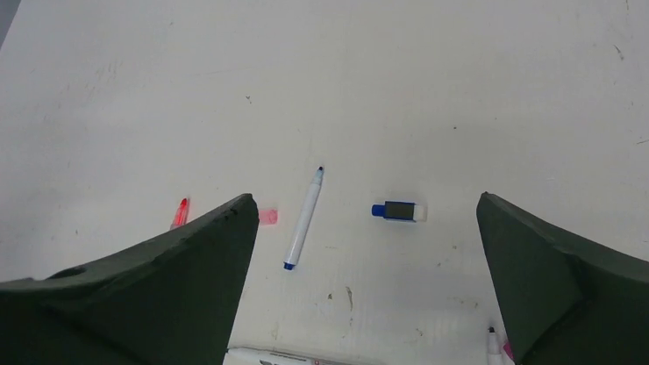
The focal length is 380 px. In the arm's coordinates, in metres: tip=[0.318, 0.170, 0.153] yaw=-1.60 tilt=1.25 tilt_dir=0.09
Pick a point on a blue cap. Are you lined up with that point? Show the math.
Blue cap: pixel (380, 209)
Where the gripper would land if lowered straight down: (435, 245)
Offset right in the image ~ -0.039 m
Offset up in the image ~ 0.028 m
Image right, in the arm's axes = (cos(yaw), sin(yaw)) = (cos(-1.60), sin(-1.60)) = (-0.029, -1.000)
Image up, in the arm's axes = (-sin(yaw), cos(yaw)) = (1.000, -0.029)
Move = offset right * image right + offset up * image up = -0.039 * (-0.029, -1.000) + 0.028 * (1.000, -0.029) = (0.029, 0.038) m
New position = tip + move = (0.318, 0.170) + (0.029, 0.038) = (0.347, 0.208) m
Length of the move = sqrt(0.029**2 + 0.038**2) = 0.048 m
Lined up (within 0.02 m)? 0.048 >= 0.02, so no
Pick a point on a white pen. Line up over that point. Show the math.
White pen: pixel (310, 202)
Where the gripper would land if lowered straight down: (435, 245)
Offset right in the image ~ -0.100 m
Offset up in the image ~ 0.039 m
Image right, in the arm's axes = (cos(yaw), sin(yaw)) = (cos(-1.60), sin(-1.60)) = (-0.029, -1.000)
Image up, in the arm's axes = (-sin(yaw), cos(yaw)) = (1.000, -0.029)
Move = offset right * image right + offset up * image up = -0.100 * (-0.029, -1.000) + 0.039 * (1.000, -0.029) = (0.042, 0.099) m
New position = tip + move = (0.318, 0.170) + (0.042, 0.099) = (0.360, 0.269) m
Length of the move = sqrt(0.042**2 + 0.099**2) = 0.108 m
Lined up before the move (within 0.02 m)? 0.108 >= 0.02, so no
